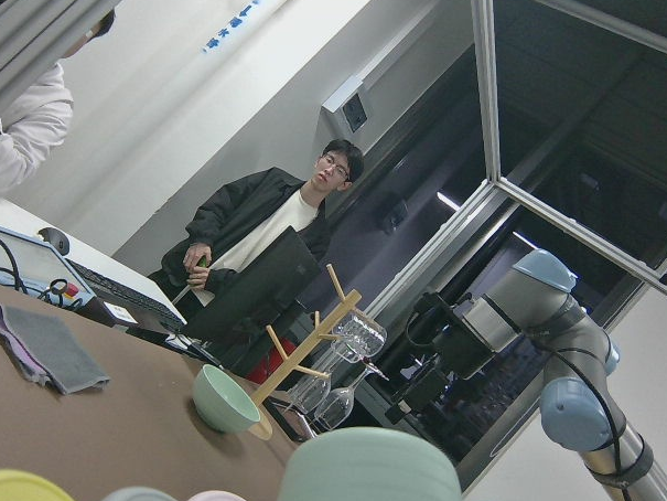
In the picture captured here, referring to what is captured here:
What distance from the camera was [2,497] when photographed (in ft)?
0.523

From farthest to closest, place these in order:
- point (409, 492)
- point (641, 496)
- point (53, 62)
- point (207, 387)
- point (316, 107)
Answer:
point (316, 107), point (207, 387), point (641, 496), point (53, 62), point (409, 492)

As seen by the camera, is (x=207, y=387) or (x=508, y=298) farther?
(x=207, y=387)

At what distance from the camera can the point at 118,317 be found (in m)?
1.040

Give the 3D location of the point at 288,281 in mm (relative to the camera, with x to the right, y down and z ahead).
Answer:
(-115, 80, 1308)

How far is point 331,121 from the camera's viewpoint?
9.635 feet

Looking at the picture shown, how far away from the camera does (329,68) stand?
2697 mm

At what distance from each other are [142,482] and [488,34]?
100.9 cm

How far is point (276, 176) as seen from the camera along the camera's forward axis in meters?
2.143

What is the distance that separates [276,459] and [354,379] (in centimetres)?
43.9

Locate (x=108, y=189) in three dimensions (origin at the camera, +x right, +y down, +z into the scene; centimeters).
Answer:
(-112.3, -30.6, 255.5)

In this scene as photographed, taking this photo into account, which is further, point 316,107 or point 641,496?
point 316,107

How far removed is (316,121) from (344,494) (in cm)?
286.5

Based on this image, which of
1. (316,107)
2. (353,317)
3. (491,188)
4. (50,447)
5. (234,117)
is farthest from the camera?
(316,107)

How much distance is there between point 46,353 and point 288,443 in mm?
643

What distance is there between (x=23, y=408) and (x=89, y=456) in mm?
80

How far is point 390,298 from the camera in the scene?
1.542 meters

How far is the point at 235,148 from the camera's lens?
2579 mm

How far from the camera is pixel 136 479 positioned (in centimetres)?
55.0

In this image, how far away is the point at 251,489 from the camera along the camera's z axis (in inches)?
30.13

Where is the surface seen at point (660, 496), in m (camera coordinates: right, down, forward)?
(0.408, 0.306, 0.636)

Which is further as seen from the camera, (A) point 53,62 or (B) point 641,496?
(B) point 641,496

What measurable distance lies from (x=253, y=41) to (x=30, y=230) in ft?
5.758
